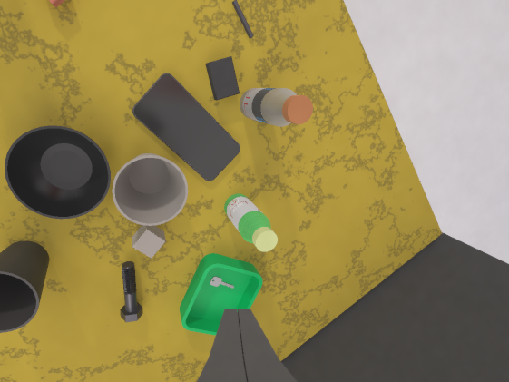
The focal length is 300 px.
Say whether the arm needs to shift left or right to align with the cup at (4, 292). left
Please state the horizontal and vertical adjustment that aligns the gripper's axis with the bottle at (276, 106). (Unit: m) right: 0.056 / up: 0.120
Operator check: the phone left or right of TCP? left
